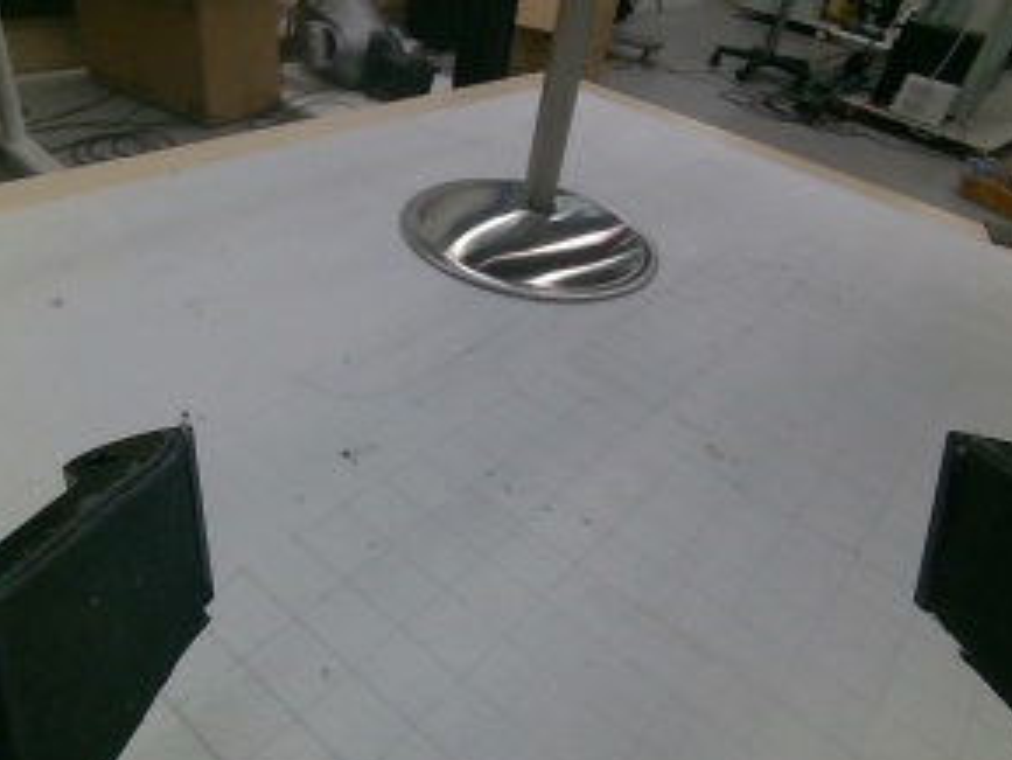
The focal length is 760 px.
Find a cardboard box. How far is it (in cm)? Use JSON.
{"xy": [183, 54], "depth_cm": 205.4}
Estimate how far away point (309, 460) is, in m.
0.274
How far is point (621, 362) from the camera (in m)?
0.355
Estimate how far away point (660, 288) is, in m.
0.419
